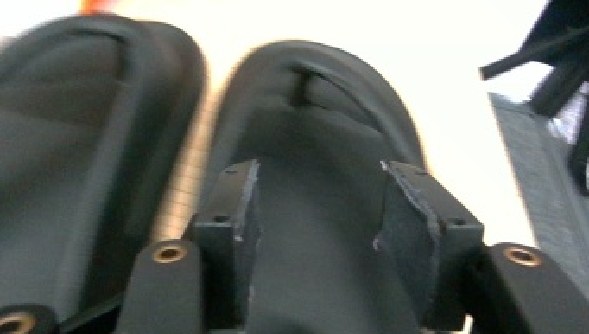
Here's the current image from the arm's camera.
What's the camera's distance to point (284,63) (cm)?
Around 19.7 cm.

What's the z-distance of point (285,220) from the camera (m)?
Around 0.170 m.

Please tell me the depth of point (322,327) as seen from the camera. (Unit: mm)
Around 144 mm.

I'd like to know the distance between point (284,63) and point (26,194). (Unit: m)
Around 0.135 m.

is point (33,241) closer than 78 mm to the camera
No.

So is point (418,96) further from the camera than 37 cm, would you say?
No.

